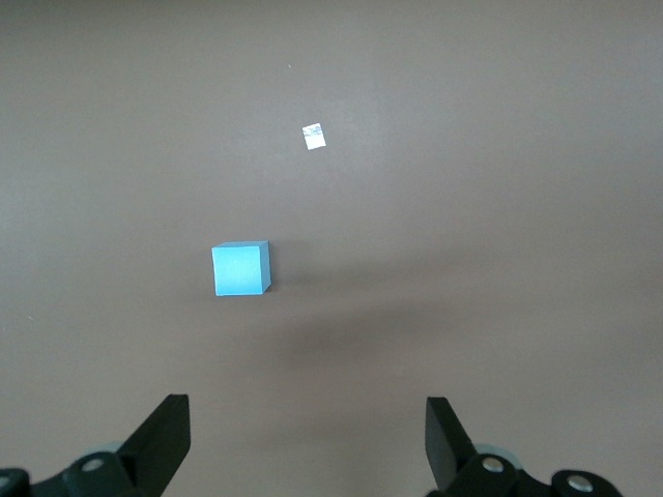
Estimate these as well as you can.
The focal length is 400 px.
[request] The blue block @ (239, 271) and the small pale tag @ (313, 136): distance?
[reply] Approximately 199 mm
[request] What depth would a depth sensor at the camera report for the small pale tag @ (313, 136)?
[reply] Approximately 524 mm
[request] Tell me how far into the scene the spot at (366, 105) sits, measured from the camera.
[reply] Approximately 516 mm
[request] depth of the spot at (435, 311)
[reply] Approximately 563 mm
